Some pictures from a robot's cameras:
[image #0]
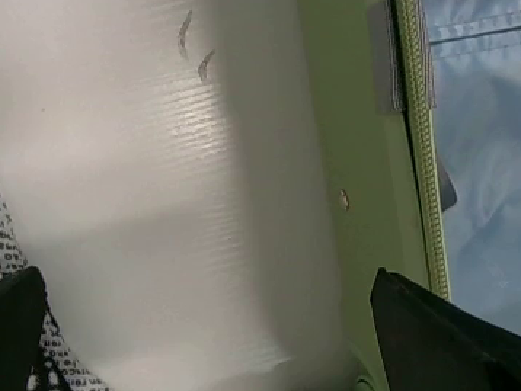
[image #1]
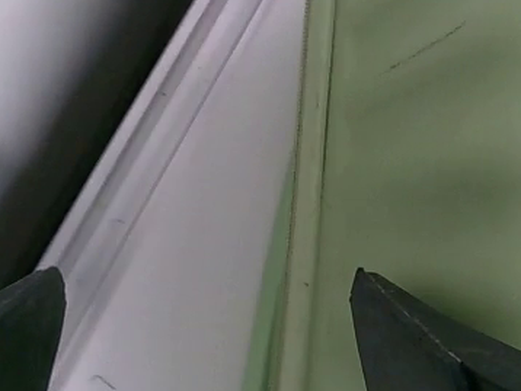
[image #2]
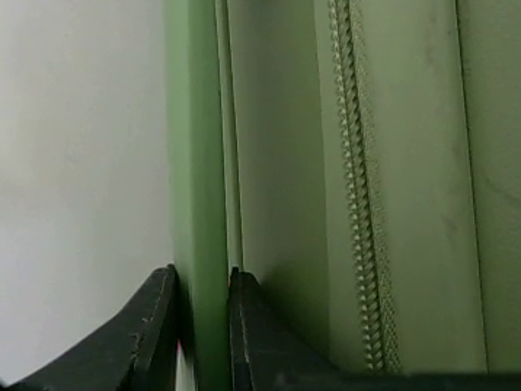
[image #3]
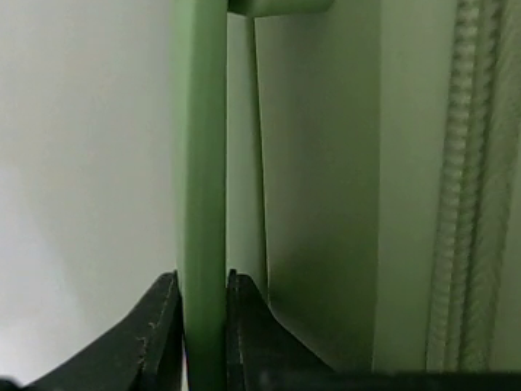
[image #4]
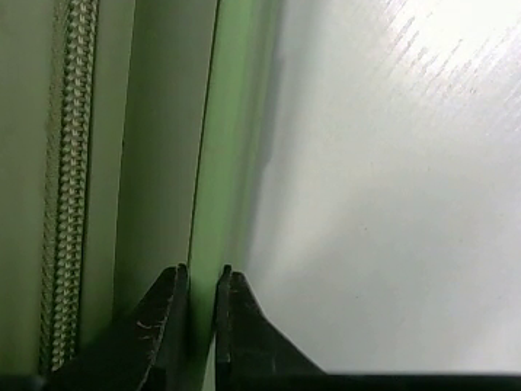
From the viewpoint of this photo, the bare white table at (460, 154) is twenty centimetres away.
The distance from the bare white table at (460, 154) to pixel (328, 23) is six centimetres.
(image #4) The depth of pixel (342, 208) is twenty-one centimetres.
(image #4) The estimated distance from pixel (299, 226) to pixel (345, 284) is three centimetres.
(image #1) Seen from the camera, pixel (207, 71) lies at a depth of thirty-six centimetres.
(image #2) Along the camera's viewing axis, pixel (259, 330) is ten centimetres out.
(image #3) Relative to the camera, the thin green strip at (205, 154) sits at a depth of twelve centimetres.
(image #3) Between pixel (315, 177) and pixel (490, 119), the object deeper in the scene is pixel (315, 177).
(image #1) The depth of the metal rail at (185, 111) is thirty-six centimetres.
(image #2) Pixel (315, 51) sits twelve centimetres from the camera.
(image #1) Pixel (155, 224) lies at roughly thirty-three centimetres from the camera.
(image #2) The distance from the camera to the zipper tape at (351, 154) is twelve centimetres.
